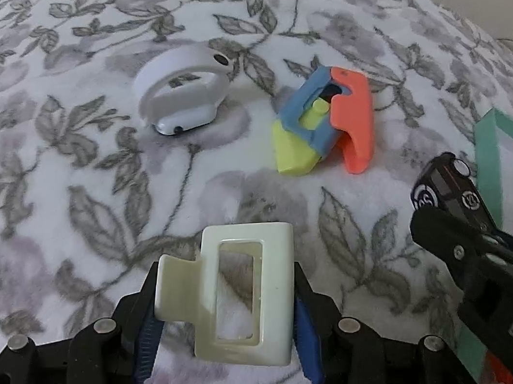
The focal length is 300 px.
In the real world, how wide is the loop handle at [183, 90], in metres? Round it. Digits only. 0.06
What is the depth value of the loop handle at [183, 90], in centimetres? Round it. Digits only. 18
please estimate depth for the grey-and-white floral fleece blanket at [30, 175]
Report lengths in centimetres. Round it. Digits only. 18
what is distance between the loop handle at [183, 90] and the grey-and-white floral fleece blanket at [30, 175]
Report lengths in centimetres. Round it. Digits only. 12
